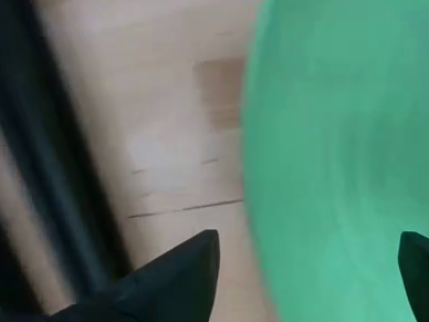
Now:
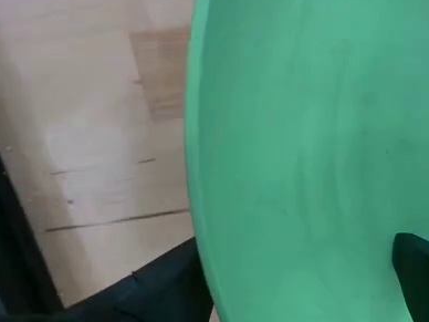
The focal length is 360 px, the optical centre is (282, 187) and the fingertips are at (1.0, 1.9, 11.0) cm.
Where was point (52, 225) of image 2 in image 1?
[133, 212]
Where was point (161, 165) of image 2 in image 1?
[220, 165]
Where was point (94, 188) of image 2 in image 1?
[167, 184]
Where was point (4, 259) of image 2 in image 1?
[99, 239]
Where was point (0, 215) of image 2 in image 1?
[95, 204]
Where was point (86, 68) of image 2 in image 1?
[163, 89]
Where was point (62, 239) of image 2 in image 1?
[140, 224]
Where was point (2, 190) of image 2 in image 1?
[96, 185]
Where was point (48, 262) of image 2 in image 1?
[128, 243]
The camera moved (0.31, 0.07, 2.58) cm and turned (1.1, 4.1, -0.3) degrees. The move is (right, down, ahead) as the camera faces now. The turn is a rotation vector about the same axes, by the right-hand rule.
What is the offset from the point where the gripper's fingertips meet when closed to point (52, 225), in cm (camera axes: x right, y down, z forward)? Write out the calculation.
Match in image 1: (133, 212)
Lens distortion: small
With the camera's turn undone = (133, 212) rotated by (-1.1, -4.1, 0.3) degrees = (101, 219)
Shift in x = 101 - 52 = 49 px
Pixels from centre = 101 - 282 = -181 px
Depth = (focal length · move right - pixels from centre · move ahead) / shift = (360 · 0.31 - (-181) · 2.58) / 49 = (111.6 - (-466.98)) / 49 = 578.58 / 49 = 11.8 cm
Right of the camera = (x - centre x) · depth / focal length = (52 - 282) · 11.8 / 360 = -7.5 cm
Down from the camera = (y - centre y) · depth / focal length = (225 - 187) · 11.8 / 360 = 1.2 cm
From the fingertips = (right, down, depth) - fingertips = (-7.5, 1.2, 11.8) - (1.0, 1.9, 11.0) = (-8.5, -0.7, 0.8) cm
Is that point where the fingertips would close? no
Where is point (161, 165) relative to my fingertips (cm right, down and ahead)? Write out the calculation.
Match in image 1: (220, 165)
Lens distortion: small
With the camera's turn undone = (220, 165) rotated by (-1.1, -4.1, 0.3) degrees = (193, 171)
Shift in x = 193 - 161 = 32 px
Pixels from centre = 193 - 282 = -89 px
Depth = (focal length · move right - pixels from centre · move ahead) / shift = (360 · 0.31 - (-89) · 2.58) / 32 = (111.6 - (-229.62)) / 32 = 341.22 / 32 = 10.7 cm
Right of the camera = (x - centre x) · depth / focal length = (161 - 282) · 10.7 / 360 = -3.6 cm
Down from the camera = (y - centre y) · depth / focal length = (165 - 187) · 10.7 / 360 = -0.7 cm
From the fingertips = (right, down, depth) - fingertips = (-3.6, -0.7, 10.7) - (1.0, 1.9, 11.0) = (-4.6, -2.6, -0.3) cm
Is that point where the fingertips would close? no
